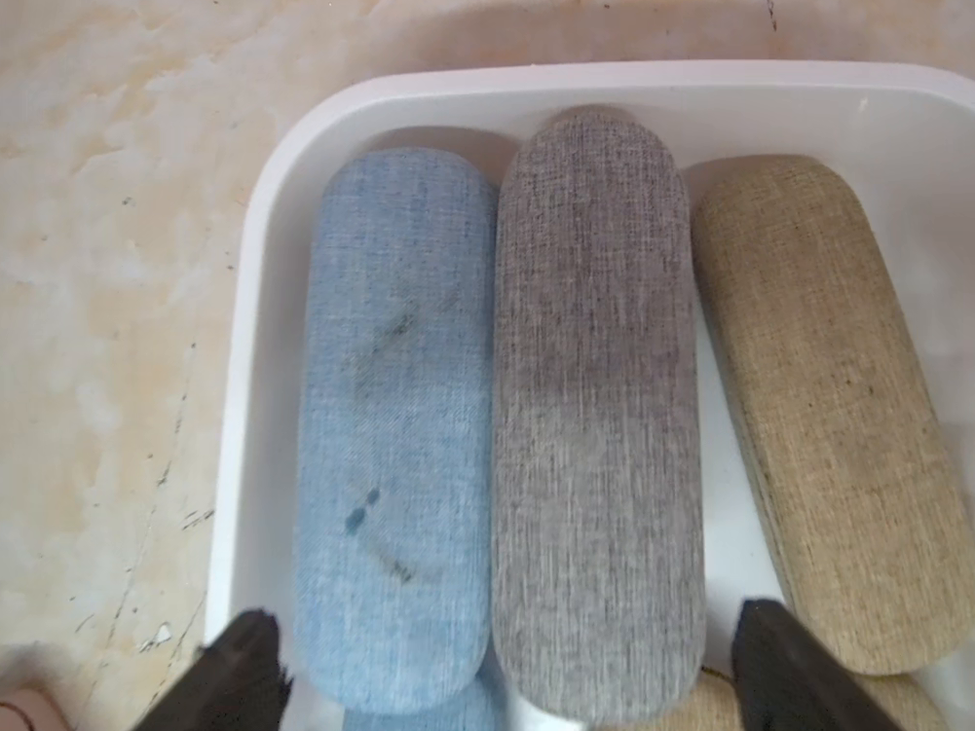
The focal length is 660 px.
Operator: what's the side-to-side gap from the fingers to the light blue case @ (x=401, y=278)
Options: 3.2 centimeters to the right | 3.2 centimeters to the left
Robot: 3.2 centimeters to the left
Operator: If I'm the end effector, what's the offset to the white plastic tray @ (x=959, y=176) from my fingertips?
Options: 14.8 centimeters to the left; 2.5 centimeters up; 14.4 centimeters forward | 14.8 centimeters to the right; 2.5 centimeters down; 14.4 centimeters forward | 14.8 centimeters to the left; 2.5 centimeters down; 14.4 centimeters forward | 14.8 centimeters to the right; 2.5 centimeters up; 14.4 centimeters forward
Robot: 14.8 centimeters to the right; 2.5 centimeters up; 14.4 centimeters forward
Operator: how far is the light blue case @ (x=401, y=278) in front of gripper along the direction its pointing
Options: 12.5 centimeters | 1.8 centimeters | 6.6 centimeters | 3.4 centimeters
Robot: 12.5 centimeters
